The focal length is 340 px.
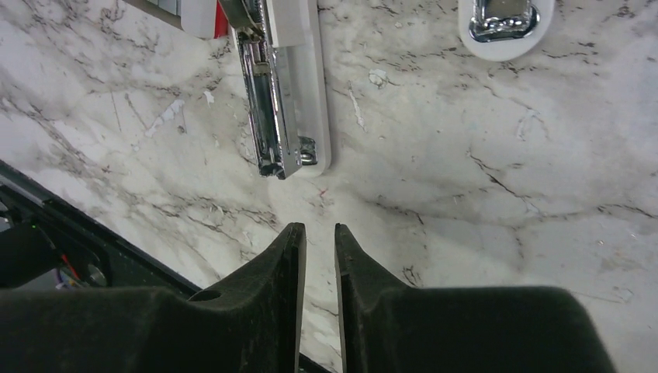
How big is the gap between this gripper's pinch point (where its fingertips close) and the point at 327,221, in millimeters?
39

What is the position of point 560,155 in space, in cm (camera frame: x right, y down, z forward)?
(8.4, -1.2, 12.1)

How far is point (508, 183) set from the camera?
0.13 metres

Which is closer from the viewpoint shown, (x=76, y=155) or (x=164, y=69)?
(x=164, y=69)

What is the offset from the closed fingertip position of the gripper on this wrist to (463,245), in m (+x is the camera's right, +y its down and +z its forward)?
(0.067, 0.007, 0.006)

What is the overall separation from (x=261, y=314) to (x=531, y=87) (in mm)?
115

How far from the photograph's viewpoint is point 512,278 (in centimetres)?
15.1

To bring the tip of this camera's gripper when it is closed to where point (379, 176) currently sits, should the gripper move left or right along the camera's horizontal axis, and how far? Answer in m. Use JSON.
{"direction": "right", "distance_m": 0.028}

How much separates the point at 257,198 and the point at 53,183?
0.910 feet

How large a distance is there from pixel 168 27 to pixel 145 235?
7.46 inches

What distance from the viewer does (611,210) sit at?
0.398ft

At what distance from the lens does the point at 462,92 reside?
0.13 m

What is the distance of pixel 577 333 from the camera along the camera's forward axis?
31 millimetres

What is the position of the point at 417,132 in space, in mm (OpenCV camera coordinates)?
(37, -24, 143)

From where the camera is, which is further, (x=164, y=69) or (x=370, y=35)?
(x=164, y=69)

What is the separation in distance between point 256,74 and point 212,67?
0.06m

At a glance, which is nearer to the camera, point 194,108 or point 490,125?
point 490,125

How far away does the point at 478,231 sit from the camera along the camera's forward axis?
0.15 m

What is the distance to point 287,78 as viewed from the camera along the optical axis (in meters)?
0.14

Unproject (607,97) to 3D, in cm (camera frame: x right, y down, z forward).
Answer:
(9.0, -3.0, 10.8)

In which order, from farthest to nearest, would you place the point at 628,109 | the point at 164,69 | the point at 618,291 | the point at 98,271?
the point at 98,271, the point at 164,69, the point at 618,291, the point at 628,109

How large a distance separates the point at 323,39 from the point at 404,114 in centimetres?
4.8

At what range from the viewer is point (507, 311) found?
0.03 m

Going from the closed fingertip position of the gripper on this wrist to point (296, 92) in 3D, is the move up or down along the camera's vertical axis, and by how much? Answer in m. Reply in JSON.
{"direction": "up", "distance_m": 0.063}

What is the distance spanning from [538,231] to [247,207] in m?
0.16

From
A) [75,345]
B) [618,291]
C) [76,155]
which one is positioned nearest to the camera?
[75,345]

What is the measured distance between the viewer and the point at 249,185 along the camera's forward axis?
20.6 centimetres
